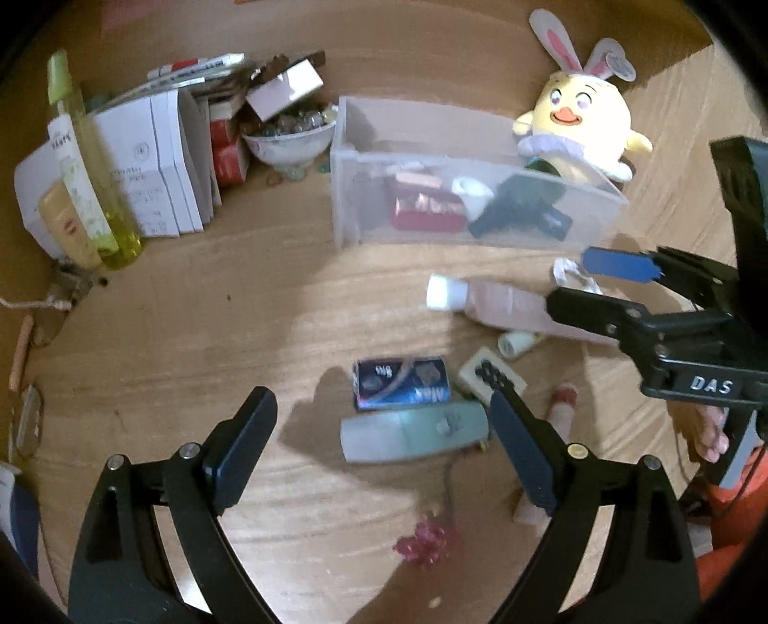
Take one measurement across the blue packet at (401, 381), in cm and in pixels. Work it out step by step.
Physical size: about 5.0 cm
Opposite edges: (353, 386), (448, 378)
Apparent size = sqrt((448 - 353)^2 + (386 - 378)^2) = 95 px
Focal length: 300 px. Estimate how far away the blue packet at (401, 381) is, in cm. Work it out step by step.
Distance from the camera = focal length * physical size / apparent size = 300 * 5.0 / 95 = 15.8 cm
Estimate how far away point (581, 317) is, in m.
0.12
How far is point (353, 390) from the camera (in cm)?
15.2
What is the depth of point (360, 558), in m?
0.10
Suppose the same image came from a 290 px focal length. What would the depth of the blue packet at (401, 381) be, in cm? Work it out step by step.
Distance from the camera = focal length * physical size / apparent size = 290 * 5.0 / 95 = 15.3 cm
